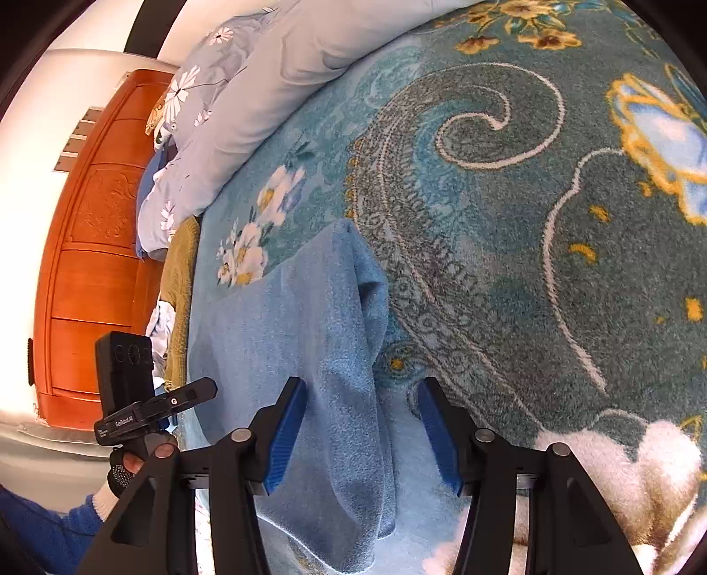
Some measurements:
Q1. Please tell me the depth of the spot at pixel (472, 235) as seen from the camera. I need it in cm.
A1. 11.0 centimetres

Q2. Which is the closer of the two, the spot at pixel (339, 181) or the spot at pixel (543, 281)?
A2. the spot at pixel (543, 281)

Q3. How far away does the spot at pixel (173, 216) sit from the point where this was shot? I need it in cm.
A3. 54.9 centimetres

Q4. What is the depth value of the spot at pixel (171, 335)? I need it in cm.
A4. 51.8 centimetres

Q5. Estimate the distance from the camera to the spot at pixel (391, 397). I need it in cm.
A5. 13.0 centimetres

